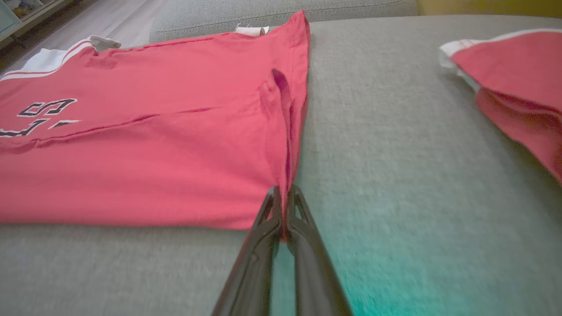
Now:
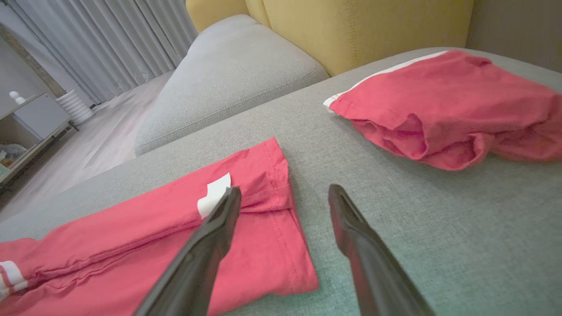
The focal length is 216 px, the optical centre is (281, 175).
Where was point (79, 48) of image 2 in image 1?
out of view
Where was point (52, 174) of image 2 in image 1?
[67, 40]
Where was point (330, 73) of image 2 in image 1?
[420, 10]
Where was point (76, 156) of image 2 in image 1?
[93, 27]
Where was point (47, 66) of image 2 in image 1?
out of view
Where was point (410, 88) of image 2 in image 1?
out of view
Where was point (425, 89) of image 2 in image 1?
out of view
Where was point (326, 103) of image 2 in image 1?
[446, 49]
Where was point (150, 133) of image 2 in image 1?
[171, 18]
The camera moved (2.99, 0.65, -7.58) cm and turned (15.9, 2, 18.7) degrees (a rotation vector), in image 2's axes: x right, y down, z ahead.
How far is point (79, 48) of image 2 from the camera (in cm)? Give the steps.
In image 1: out of view, so can't triangulate
Depth: about 275.8 cm
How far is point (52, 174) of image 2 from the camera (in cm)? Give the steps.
In image 1: (67, 40)
Lens distortion: too large to triangulate
Depth: about 165.7 cm
